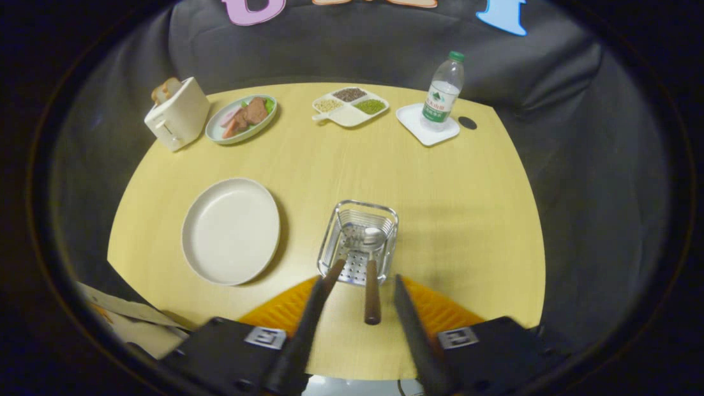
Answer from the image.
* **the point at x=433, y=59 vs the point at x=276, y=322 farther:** the point at x=433, y=59
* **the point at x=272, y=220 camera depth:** 13 in
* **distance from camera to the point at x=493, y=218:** 13 in
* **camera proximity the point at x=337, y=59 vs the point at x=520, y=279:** the point at x=520, y=279
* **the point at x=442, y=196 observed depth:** 14 in
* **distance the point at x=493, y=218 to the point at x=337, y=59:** 27 in
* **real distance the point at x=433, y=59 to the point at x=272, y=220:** 26 in
